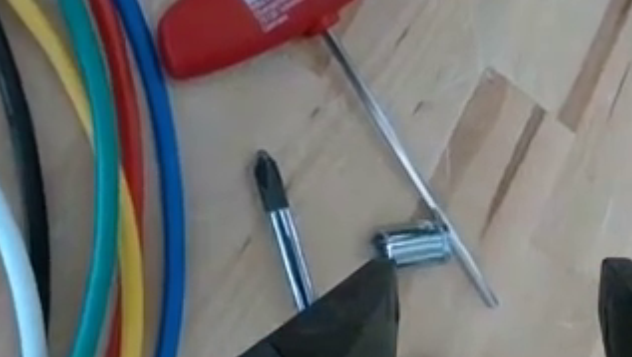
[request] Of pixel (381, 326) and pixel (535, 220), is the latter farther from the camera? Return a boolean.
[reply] true
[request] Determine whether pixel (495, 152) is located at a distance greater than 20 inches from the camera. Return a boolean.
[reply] false
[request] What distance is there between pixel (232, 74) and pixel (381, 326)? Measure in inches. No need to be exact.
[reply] around 4 inches
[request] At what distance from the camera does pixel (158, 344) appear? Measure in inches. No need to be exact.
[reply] around 7 inches
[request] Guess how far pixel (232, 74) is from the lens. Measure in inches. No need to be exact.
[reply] around 7 inches
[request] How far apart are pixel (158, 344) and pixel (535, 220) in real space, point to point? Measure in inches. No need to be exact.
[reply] around 5 inches
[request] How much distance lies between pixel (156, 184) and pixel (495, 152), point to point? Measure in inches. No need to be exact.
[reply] around 4 inches
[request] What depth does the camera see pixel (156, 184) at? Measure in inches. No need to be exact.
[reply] around 7 inches
